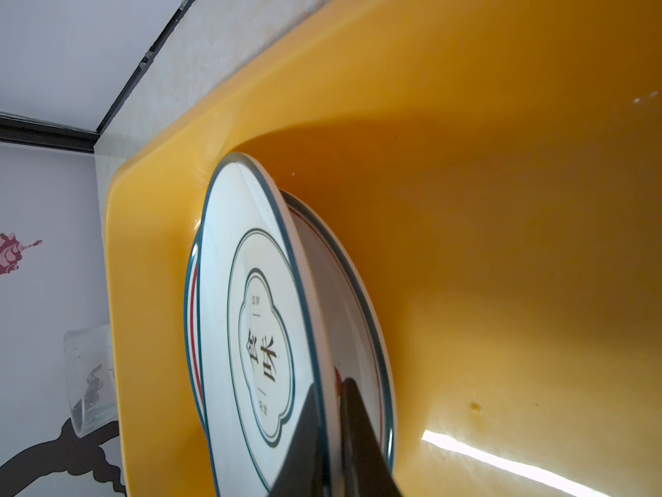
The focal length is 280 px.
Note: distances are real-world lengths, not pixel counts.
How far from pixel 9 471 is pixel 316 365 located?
0.70 meters

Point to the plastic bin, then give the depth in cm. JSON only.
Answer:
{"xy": [506, 215], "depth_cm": 10.2}

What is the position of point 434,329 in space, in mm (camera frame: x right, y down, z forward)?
(46, 33, 125)

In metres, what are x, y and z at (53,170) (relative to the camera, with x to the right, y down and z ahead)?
(-0.510, -0.135, 0.511)

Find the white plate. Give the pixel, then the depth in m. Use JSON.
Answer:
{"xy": [265, 327], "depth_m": 0.144}

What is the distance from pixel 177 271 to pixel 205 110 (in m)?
0.17

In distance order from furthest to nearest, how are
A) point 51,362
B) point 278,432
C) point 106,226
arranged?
1. point 51,362
2. point 106,226
3. point 278,432

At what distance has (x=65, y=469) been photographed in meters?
0.51

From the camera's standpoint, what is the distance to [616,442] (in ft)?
0.30

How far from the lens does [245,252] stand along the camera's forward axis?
0.494ft

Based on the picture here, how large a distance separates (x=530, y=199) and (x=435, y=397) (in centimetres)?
8.9

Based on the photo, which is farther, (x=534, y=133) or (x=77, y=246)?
(x=77, y=246)

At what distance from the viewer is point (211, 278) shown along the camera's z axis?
18.9cm

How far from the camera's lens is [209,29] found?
23.3cm

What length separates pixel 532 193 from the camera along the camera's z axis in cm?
9.6

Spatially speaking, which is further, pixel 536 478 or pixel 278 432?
pixel 278 432

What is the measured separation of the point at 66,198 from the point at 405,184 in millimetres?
664

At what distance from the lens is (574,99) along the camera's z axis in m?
0.09

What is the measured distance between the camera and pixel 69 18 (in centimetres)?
30.1
